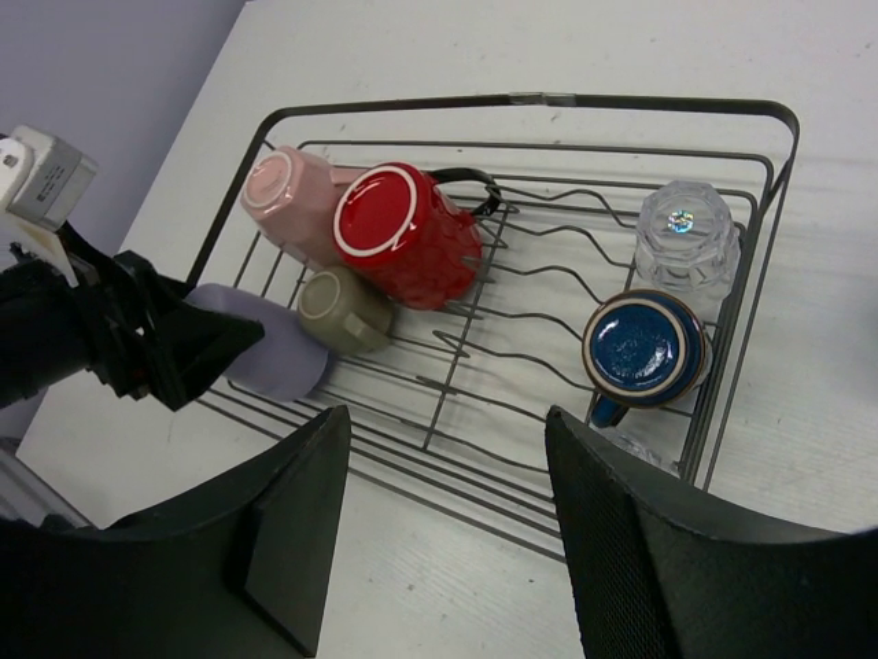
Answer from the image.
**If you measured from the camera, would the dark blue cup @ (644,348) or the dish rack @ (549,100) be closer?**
dark blue cup

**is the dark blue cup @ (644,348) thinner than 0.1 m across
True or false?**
true

